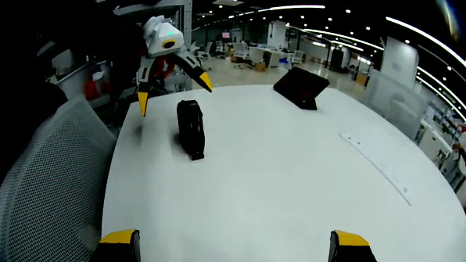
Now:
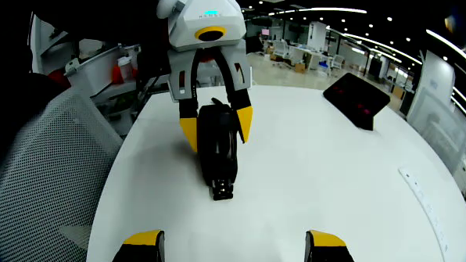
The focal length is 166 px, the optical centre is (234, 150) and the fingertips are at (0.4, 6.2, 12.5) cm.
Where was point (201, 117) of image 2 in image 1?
[179, 109]
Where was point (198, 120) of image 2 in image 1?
[177, 111]
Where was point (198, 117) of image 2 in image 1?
[177, 108]
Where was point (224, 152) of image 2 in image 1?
[195, 127]
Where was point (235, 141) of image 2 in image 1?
[201, 120]
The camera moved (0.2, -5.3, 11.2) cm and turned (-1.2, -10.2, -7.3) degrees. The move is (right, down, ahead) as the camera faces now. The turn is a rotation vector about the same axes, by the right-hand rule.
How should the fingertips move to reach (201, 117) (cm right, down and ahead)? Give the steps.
In image 1: (179, 109)
Lens distortion: too large to triangulate
Depth by eye ≈ 19.4 cm
Right of the camera = (x - centre x) · depth / focal length = (201 - 234) · 19.4 / 166 = -3.9 cm
Down from the camera = (y - centre y) · depth / focal length = (117 - 150) · 19.4 / 166 = -3.9 cm
Offset = (right, down, depth) - fingertips = (-3.9, -3.9, 19.4) - (0.4, 6.2, 12.5) = (-4.3, -10.1, 6.9) cm
Between the fingers? no
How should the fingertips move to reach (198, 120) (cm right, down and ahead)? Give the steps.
In image 1: (177, 111)
Lens distortion: too large to triangulate
Depth by eye ≈ 19.6 cm
Right of the camera ≈ -4.4 cm
Down from the camera ≈ -3.6 cm
Offset = (right, down, depth) - fingertips = (-4.4, -3.6, 19.6) - (0.4, 6.2, 12.5) = (-4.8, -9.8, 7.1) cm
Between the fingers? no
